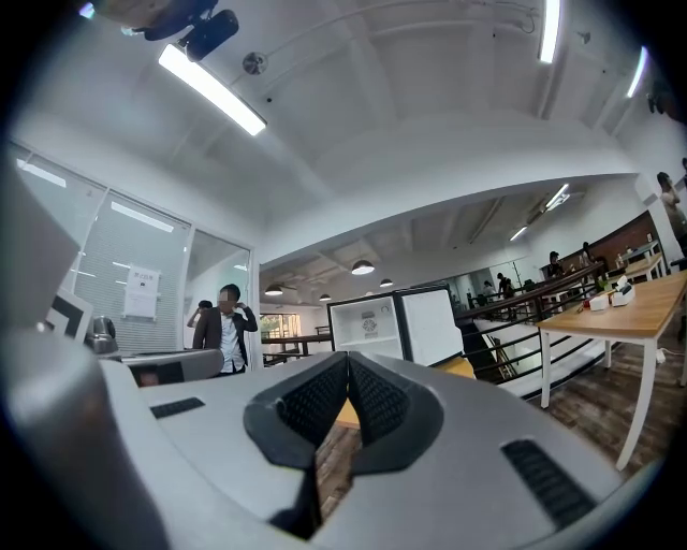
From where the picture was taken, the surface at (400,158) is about 6.0 ft away.
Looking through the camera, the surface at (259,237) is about 8.1 ft away.
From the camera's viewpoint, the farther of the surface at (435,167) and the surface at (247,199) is the surface at (247,199).
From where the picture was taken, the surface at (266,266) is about 8.1 ft away.
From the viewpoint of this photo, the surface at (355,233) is 6.4 ft away.
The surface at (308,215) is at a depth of 7.3 ft.
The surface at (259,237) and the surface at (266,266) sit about 1.6 ft from each other.
